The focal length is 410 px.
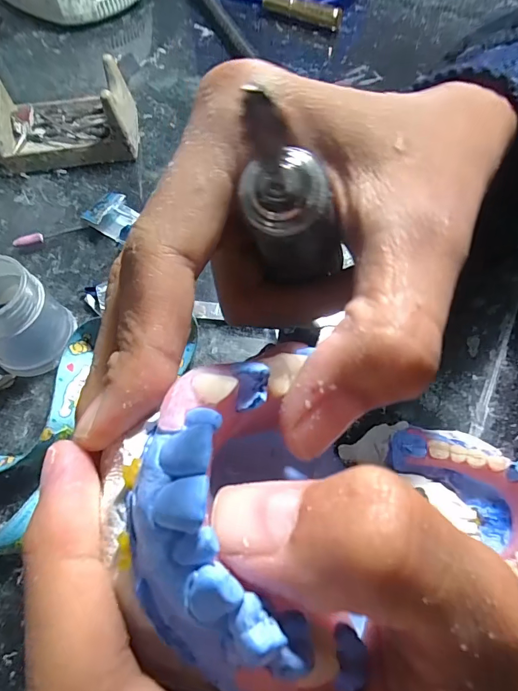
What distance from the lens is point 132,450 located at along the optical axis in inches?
2.99

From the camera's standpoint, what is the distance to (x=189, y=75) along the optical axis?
34.0 cm

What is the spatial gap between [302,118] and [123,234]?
19.6 cm

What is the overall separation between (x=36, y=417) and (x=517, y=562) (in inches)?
8.47

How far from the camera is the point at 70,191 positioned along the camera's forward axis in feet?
0.917

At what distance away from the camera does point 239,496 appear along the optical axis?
0.226 ft

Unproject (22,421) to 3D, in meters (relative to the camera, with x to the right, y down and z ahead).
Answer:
(-0.119, 0.038, 0.204)

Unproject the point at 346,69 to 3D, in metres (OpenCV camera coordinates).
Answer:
(0.072, -0.228, 0.344)

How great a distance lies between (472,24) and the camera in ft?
1.261

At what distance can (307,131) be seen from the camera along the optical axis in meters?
0.090

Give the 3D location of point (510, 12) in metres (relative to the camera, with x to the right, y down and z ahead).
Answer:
(0.232, -0.309, 0.391)

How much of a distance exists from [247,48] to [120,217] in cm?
20.3

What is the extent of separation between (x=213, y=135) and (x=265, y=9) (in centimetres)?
39.9

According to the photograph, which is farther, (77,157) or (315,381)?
(77,157)

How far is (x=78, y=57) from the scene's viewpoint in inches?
14.18

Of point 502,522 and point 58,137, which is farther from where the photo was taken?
point 58,137

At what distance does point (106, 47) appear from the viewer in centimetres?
37.8

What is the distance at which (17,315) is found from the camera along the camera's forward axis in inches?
7.19

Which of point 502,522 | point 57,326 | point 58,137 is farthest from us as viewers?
point 58,137

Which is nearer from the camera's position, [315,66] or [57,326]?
[57,326]

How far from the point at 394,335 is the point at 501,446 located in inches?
6.69

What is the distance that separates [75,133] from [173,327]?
286 millimetres

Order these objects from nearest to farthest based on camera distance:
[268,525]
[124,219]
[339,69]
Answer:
1. [268,525]
2. [124,219]
3. [339,69]
